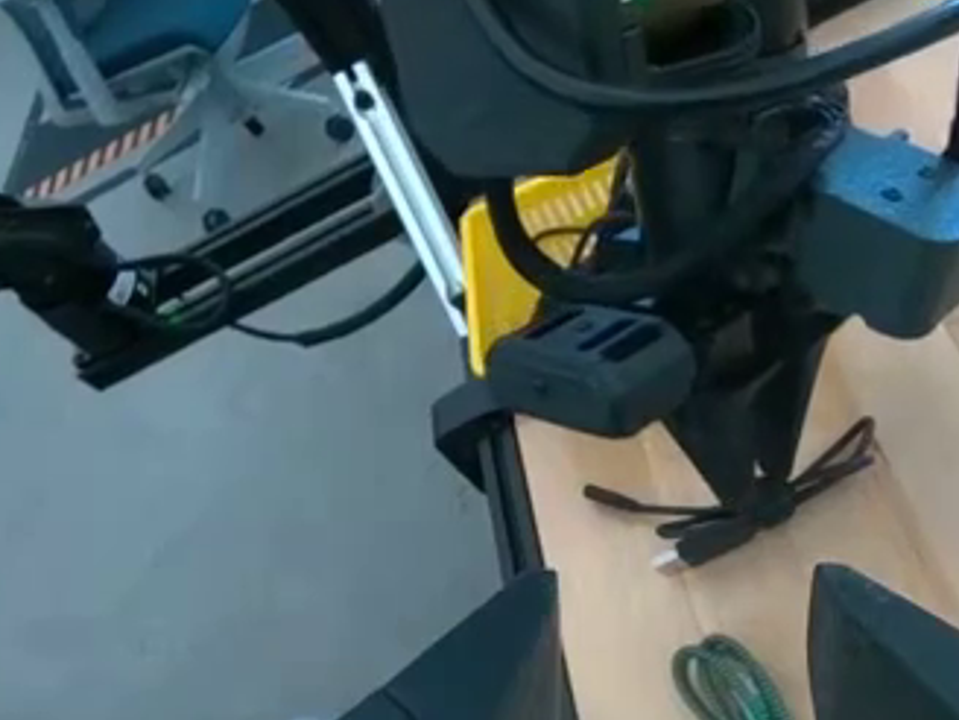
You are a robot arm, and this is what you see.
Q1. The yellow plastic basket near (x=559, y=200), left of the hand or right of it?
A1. left

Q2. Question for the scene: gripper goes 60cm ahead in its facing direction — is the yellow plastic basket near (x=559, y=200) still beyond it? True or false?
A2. False

